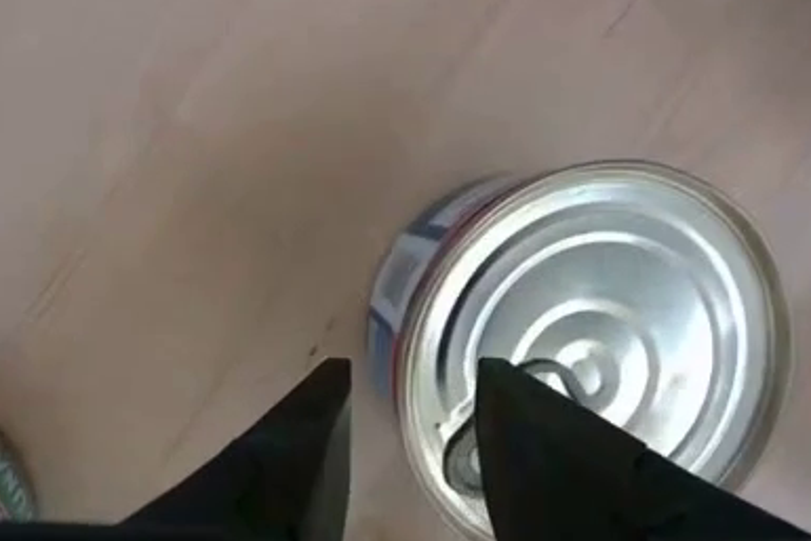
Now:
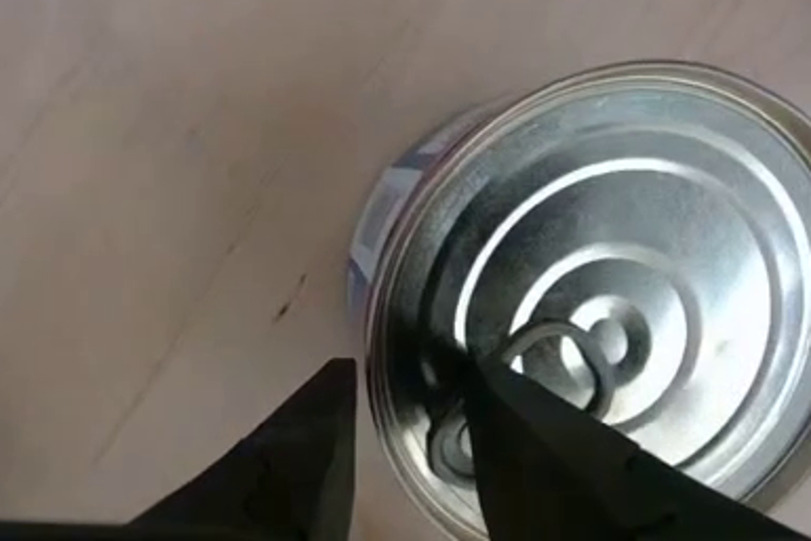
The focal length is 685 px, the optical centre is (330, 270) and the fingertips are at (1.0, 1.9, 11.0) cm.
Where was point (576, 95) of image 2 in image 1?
[562, 184]
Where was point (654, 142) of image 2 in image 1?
[621, 219]
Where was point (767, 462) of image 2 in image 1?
[713, 474]
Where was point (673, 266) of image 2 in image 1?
[636, 317]
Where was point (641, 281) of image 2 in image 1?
[611, 328]
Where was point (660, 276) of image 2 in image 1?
[626, 325]
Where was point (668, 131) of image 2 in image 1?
[632, 211]
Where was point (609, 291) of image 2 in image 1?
[587, 337]
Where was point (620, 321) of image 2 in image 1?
[595, 360]
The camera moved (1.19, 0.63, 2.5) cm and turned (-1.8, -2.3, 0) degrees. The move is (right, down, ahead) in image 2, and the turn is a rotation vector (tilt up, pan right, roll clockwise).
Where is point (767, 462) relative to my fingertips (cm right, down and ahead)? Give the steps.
In image 1: (713, 474)
Lens distortion: small
Without the rotation = (713, 474) rotated by (1.8, 2.3, 0) degrees = (746, 455)
Parallax in x = 746 − 767 = -21 px
Pixels from centre = 746 − 330 = 416 px
Depth = (focal length × move right − pixels from centre × move ahead) / parallax = (685 × 1.19 − 416 × 2.5) / (-21) = (815.15 − 1040) / (-21) = -224.85 / (-21) = 10.7 cm
Right of the camera = (x − centre x) × depth / focal length = (767 − 330) × 10.7 / 685 = 6.8 cm
Down from the camera = (y − centre y) × depth / focal length = (462 − 270) × 10.7 / 685 = 3.0 cm
Offset = (right, down, depth) − fingertips = (6.8, 3.0, 10.7) − (1.0, 1.9, 11.0) = (5.8, 1.1, -0.3) cm
Between the fingers? no
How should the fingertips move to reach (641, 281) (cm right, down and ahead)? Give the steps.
In image 1: (611, 328)
Lens distortion: small, but the point shifts too little to triangulate reliably
Estimated depth ≈ 10.1 cm
Right of the camera = (x − centre x) × depth / focal length = (641 − 330) × 10.1 / 685 = 4.6 cm
Down from the camera = (y − centre y) × depth / focal length = (281 − 270) × 10.1 / 685 = 0.2 cm
Offset = (right, down, depth) − fingertips = (4.6, 0.2, 10.1) − (1.0, 1.9, 11.0) = (3.6, -1.7, -0.9) cm
Between the fingers? no
